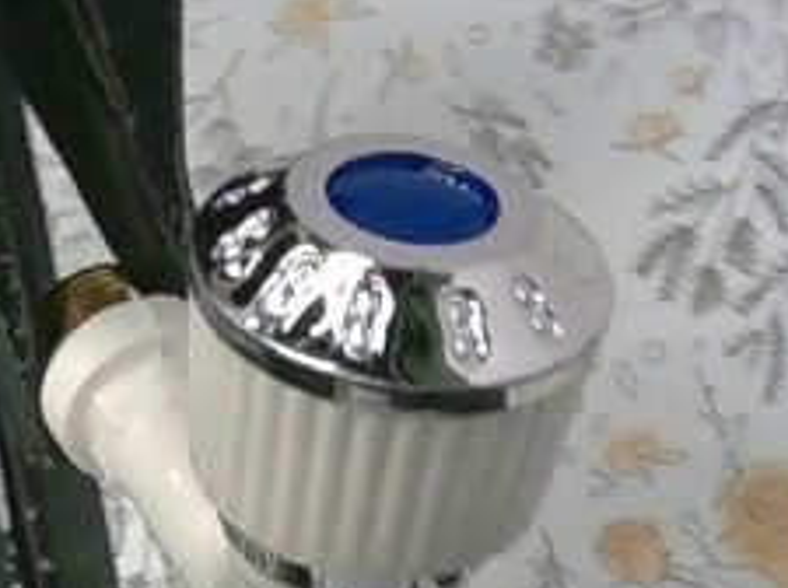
the faucet at (x=330, y=428) distance from lens (cm):
11.4
the ribbed knob at (x=401, y=313) est. width (cm):
3.4
the ribbed knob at (x=401, y=313) depth estimate (cm):
11.0
direct distance the faucet at (x=330, y=428)–the ribbed knob at (x=401, y=313) (cm):
1.1
